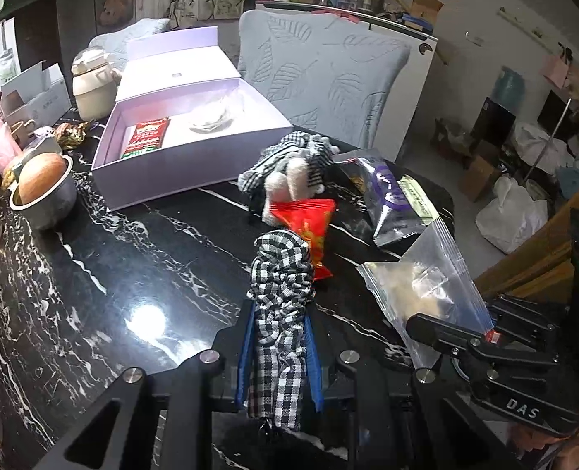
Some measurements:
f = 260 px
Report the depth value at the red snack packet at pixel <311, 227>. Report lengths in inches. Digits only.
8
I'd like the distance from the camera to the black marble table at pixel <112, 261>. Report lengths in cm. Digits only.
19
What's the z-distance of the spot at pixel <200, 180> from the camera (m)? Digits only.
0.26
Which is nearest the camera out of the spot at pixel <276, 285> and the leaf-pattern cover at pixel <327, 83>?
spot at pixel <276, 285>
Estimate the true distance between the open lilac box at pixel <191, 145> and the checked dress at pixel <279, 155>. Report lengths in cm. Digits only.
9
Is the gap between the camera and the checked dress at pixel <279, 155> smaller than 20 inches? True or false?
True
